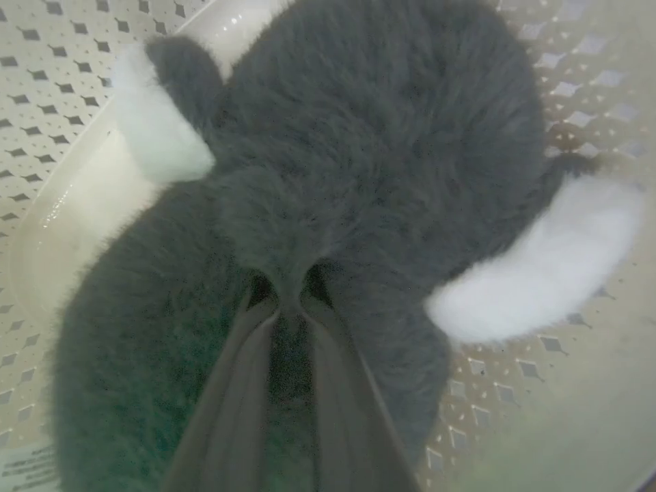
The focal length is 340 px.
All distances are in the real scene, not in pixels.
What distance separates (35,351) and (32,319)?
0.067ft

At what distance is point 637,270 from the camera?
0.12 meters

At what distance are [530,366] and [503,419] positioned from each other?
0.87 inches

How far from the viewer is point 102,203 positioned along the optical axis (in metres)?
0.19

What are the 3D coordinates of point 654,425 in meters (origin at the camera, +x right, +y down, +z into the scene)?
(0.092, 0.050, 0.097)

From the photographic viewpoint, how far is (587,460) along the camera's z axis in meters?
0.10

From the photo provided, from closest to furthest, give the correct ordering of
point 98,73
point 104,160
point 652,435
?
point 652,435
point 98,73
point 104,160

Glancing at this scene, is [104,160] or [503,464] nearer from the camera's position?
[503,464]

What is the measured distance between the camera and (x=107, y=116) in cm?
17.9

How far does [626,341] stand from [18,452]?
0.24 m

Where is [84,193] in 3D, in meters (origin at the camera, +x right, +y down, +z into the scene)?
(-0.150, -0.032, 0.191)

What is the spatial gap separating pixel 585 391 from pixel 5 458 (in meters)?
0.23

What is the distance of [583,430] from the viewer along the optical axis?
108mm

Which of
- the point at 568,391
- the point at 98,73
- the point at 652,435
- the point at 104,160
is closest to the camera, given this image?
the point at 652,435

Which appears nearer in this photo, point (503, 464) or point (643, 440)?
point (643, 440)

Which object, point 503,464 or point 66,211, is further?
point 66,211

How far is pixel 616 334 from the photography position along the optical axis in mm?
116

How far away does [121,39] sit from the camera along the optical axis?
0.487 feet

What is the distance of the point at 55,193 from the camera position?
0.605 ft

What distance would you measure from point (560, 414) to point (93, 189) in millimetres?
251

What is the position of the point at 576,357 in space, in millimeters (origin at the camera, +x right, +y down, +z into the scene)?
(86, 39, 121)

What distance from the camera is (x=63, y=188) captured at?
0.19m

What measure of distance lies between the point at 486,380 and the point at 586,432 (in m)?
0.04
